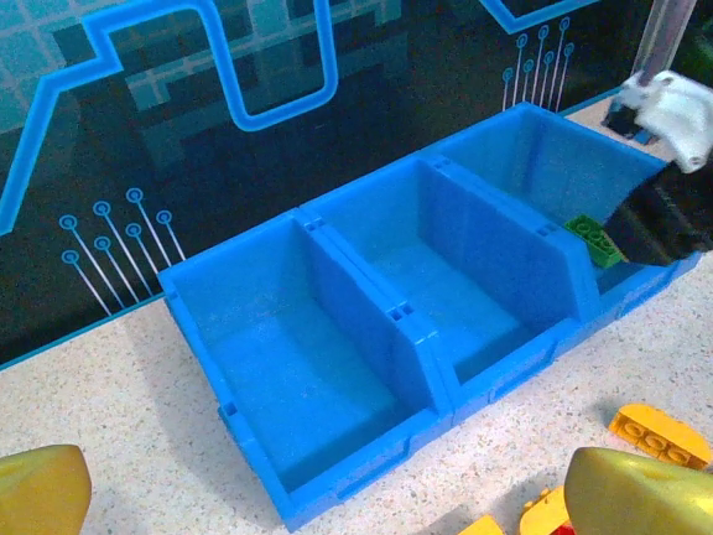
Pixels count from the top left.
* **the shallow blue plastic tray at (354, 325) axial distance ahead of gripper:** 0.327 m
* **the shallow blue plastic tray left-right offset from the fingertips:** Right 0.028 m
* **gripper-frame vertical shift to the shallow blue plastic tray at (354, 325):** Down 0.158 m
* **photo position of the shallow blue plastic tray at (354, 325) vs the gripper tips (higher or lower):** Higher
